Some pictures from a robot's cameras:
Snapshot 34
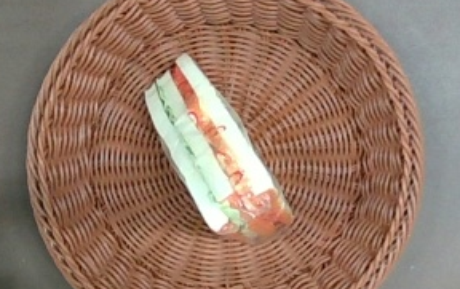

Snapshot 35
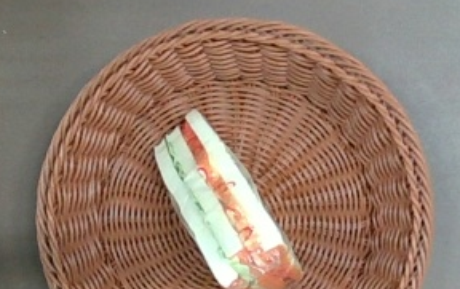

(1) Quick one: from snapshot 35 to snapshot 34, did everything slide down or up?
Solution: Up.
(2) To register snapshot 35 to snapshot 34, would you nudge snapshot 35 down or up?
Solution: Up.
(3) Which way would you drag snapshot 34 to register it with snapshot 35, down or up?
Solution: Down.
